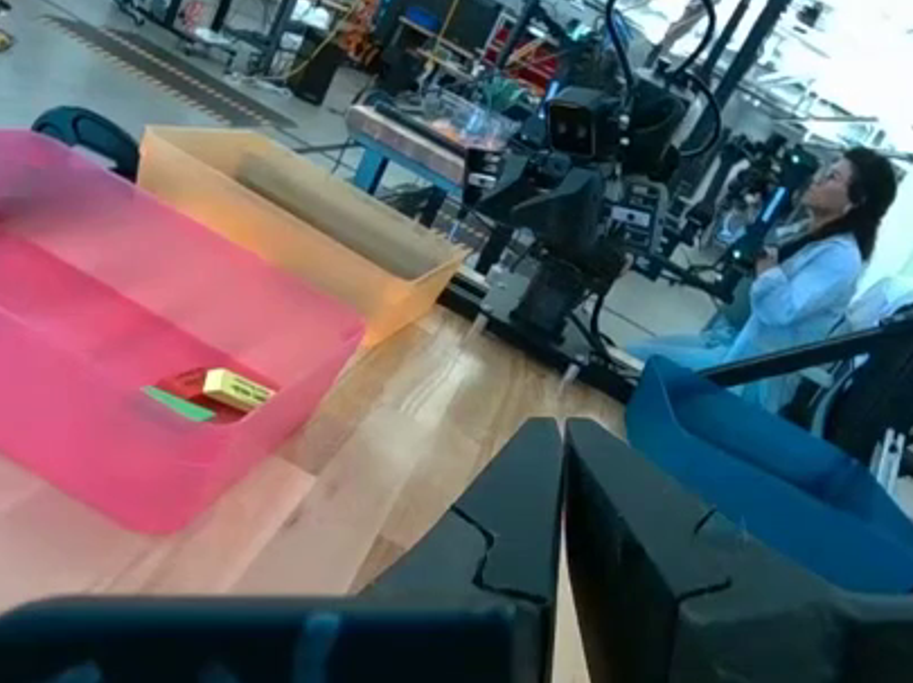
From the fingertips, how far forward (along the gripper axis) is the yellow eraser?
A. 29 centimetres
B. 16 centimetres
A
